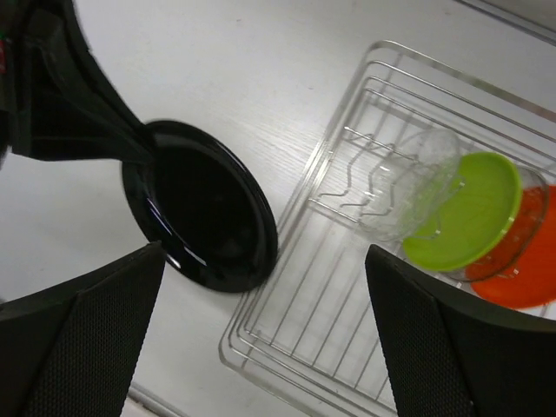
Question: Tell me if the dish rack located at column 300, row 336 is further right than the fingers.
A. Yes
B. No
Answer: A

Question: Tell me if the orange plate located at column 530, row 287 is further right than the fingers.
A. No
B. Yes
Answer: B

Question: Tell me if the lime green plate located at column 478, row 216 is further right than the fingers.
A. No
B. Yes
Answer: B

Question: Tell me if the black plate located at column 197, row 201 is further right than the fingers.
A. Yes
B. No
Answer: B

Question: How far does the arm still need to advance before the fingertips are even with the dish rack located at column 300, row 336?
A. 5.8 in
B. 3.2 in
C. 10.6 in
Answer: B

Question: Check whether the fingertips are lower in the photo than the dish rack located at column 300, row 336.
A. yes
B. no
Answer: B

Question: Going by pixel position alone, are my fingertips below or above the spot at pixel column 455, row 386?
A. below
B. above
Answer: B

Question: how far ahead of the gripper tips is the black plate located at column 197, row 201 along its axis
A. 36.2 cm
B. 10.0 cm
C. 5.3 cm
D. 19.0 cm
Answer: B

